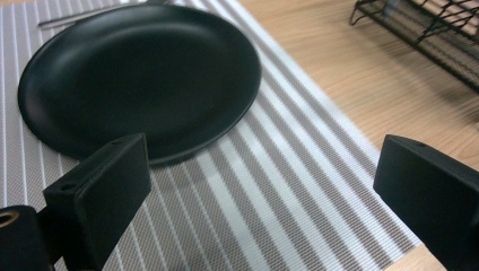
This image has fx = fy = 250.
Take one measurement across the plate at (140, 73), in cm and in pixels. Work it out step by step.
Actual size ≈ 20.9 cm
Edge pixels: (23, 74), (257, 92)
Size in the image = sqrt((257 - 23)^2 + (92 - 74)^2) = 235 px
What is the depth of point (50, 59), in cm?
23.5
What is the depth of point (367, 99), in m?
0.258
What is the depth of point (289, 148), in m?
0.220
